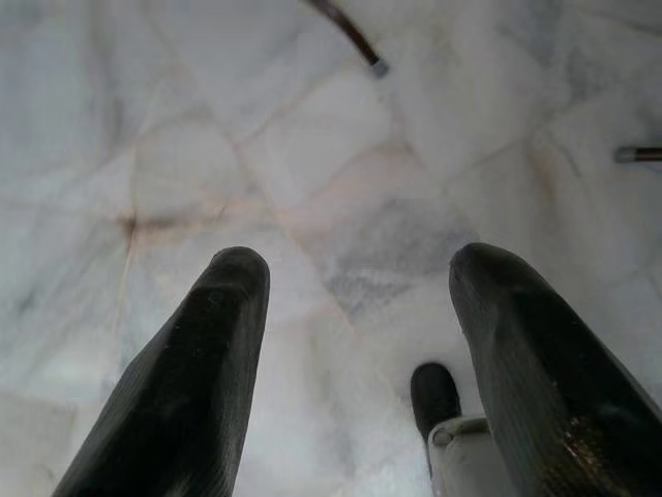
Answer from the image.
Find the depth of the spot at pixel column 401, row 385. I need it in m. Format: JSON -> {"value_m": 0.652}
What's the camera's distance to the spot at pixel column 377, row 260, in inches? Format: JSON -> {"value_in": 27.0}
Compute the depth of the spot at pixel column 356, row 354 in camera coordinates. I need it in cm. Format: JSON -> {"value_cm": 66.4}
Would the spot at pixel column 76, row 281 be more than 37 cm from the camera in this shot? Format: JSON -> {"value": true}
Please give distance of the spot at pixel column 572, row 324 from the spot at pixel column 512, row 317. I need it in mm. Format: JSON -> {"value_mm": 9}
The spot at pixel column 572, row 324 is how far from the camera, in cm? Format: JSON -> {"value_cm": 6.6}
